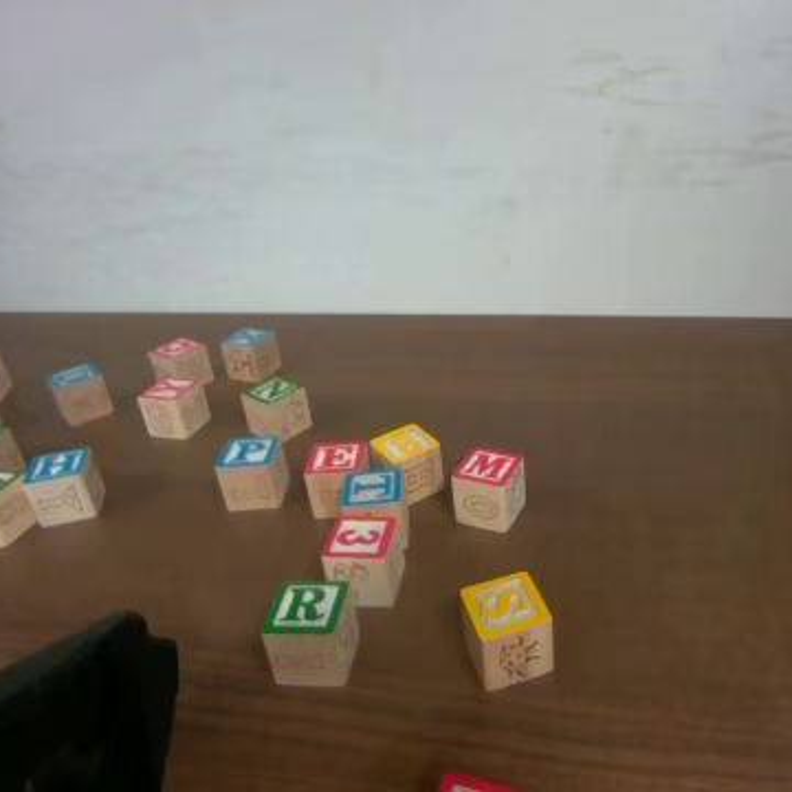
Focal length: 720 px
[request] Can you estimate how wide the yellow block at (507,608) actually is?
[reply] 0.029 m
